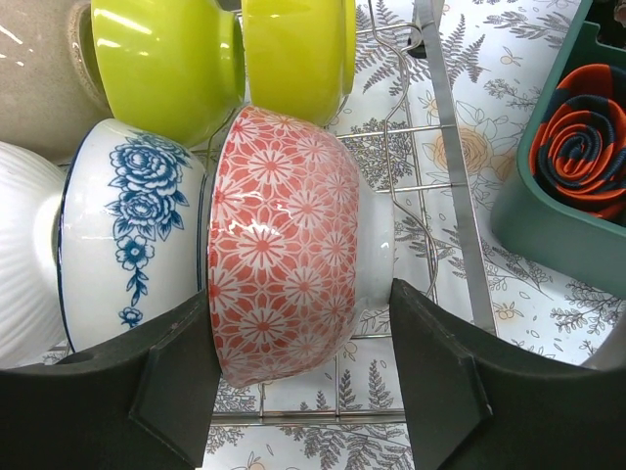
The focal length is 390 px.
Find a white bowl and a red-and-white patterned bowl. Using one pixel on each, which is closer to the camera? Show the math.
White bowl: at (31, 181), depth ≈ 17.0 cm
Red-and-white patterned bowl: at (300, 235), depth ≈ 11.9 cm
Comparison: 11.9 < 17.0
Closer to the camera: red-and-white patterned bowl
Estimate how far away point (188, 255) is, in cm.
14.7
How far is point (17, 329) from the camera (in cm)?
16.1
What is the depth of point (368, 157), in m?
0.285
